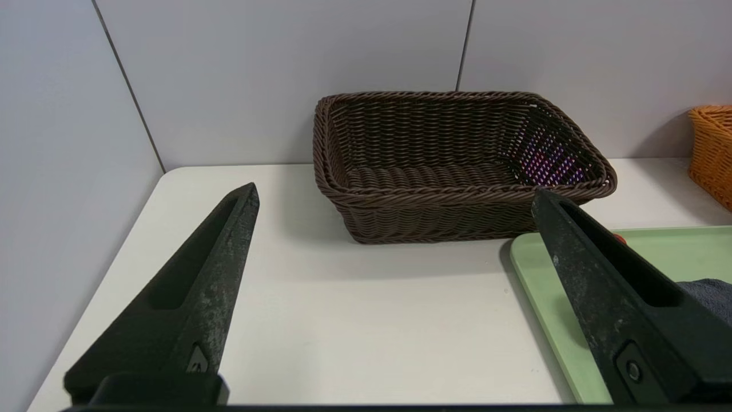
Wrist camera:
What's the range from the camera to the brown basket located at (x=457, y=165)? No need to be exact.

52 centimeters

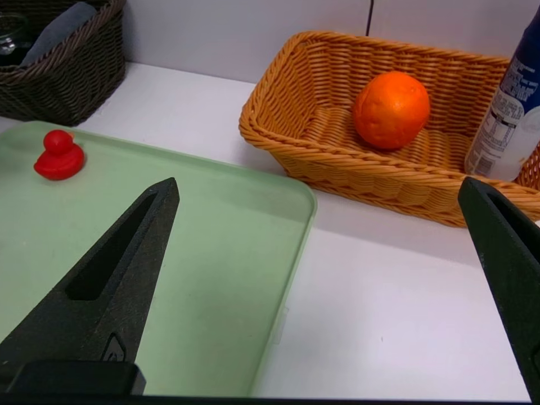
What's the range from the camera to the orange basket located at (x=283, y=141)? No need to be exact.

30 centimeters

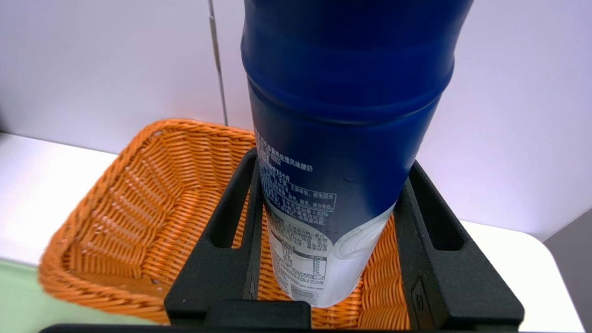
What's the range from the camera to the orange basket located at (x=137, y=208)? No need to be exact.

30 centimeters

